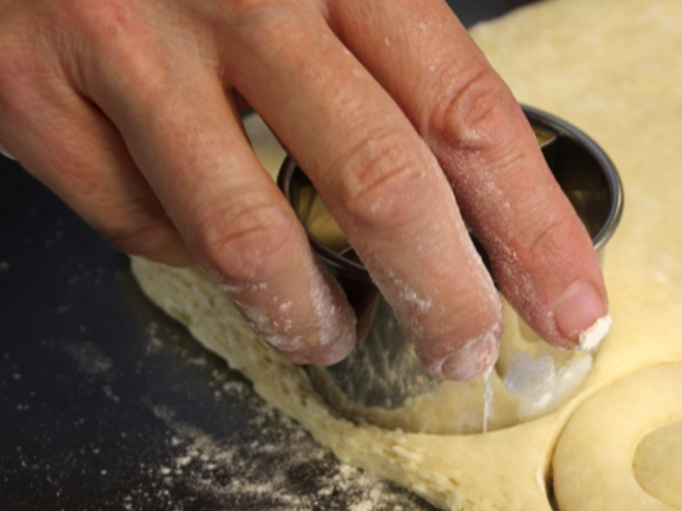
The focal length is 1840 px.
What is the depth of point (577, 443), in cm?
42.2
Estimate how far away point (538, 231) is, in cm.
38.4
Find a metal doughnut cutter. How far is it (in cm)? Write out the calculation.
Pixel: (378, 325)
Endpoints: (308, 370), (600, 149)
Span in pixels = sqrt((600 - 308)**2 + (370 - 149)**2) = 366 px
Physical span ~ 8.5 cm
Depth = focal length * physical span / span in pixels = 1840 * 8.5 / 366 = 42.7 cm
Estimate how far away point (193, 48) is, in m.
0.366
